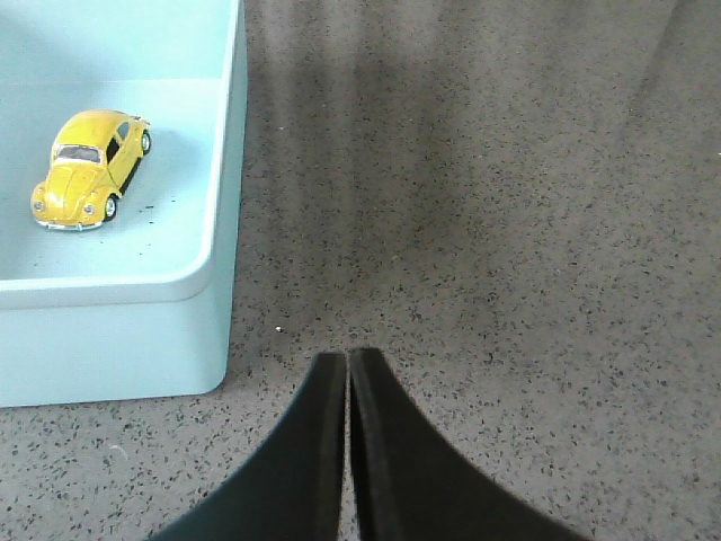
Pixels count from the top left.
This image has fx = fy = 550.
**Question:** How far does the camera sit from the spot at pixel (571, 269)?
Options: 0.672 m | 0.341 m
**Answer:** 0.341 m

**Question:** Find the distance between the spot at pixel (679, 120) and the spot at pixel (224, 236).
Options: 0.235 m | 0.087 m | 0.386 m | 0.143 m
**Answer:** 0.386 m

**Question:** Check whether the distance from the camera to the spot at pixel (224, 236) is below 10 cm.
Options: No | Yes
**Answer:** No

